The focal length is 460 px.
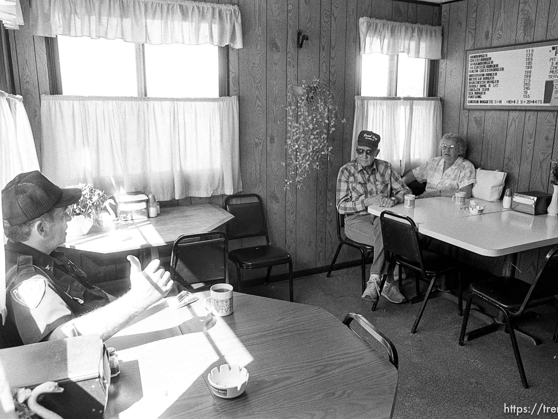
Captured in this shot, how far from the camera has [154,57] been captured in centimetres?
348

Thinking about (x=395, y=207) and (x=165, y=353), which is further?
(x=395, y=207)

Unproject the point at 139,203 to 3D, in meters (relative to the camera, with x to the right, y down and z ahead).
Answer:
(-1.01, -0.04, 3.31)

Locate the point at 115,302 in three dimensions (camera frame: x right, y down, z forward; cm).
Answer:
(-54, 31, 151)

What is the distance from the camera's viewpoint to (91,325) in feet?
4.83

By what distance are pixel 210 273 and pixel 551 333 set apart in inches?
96.8

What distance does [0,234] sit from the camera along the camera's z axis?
1502 mm

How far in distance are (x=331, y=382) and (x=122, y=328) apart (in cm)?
73

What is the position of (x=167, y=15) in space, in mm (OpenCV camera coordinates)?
(-819, -1424, 3362)

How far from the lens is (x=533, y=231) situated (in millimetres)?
3070

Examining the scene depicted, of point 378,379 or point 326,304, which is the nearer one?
point 378,379

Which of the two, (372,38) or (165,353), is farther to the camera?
(372,38)

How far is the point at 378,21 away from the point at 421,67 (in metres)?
0.80

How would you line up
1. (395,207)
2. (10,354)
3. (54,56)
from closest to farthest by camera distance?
(10,354) < (54,56) < (395,207)

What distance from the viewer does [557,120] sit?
3669 millimetres

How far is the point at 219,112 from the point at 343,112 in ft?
4.02

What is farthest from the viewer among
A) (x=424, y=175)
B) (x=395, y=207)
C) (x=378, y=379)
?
(x=424, y=175)

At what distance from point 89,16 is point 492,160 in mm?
3569

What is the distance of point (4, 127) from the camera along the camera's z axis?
6.76 ft

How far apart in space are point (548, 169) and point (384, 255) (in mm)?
1539

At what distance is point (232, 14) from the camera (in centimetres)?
359

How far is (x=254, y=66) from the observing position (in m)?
3.82

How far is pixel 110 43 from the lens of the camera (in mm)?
3332
